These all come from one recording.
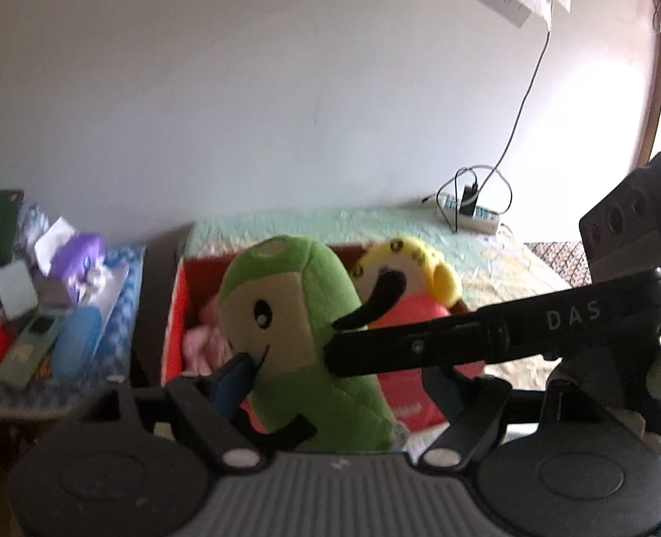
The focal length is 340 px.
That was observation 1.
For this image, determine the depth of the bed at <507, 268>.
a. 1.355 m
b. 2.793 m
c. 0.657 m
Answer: c. 0.657 m
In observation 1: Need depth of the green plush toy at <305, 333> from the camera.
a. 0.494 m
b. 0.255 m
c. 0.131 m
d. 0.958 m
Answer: c. 0.131 m
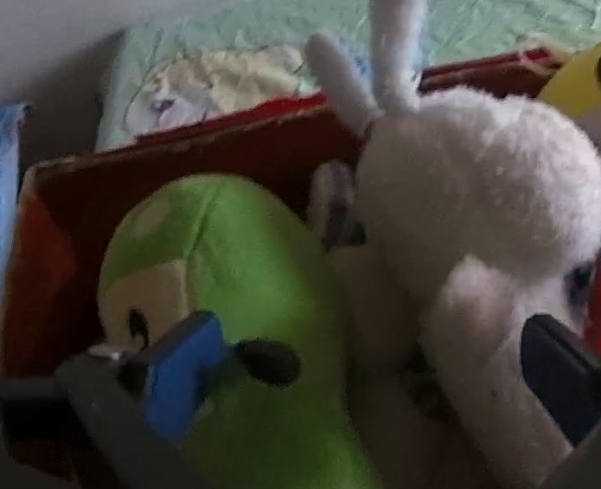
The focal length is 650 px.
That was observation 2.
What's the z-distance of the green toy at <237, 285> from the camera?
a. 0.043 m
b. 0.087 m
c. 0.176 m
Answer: c. 0.176 m
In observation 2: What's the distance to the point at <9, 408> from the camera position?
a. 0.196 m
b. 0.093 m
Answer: b. 0.093 m
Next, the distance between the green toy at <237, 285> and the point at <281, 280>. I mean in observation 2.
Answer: 0.014 m
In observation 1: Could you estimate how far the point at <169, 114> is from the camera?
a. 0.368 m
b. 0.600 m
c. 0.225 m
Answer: b. 0.600 m
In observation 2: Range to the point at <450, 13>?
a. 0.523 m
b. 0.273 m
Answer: a. 0.523 m
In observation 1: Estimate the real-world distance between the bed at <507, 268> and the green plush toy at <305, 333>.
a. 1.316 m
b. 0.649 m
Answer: b. 0.649 m
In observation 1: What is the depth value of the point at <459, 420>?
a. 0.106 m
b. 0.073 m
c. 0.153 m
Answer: b. 0.073 m
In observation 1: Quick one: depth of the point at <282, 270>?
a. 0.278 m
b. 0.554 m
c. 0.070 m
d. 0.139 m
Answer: d. 0.139 m
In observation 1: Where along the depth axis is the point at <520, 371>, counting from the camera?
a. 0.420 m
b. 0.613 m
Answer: a. 0.420 m
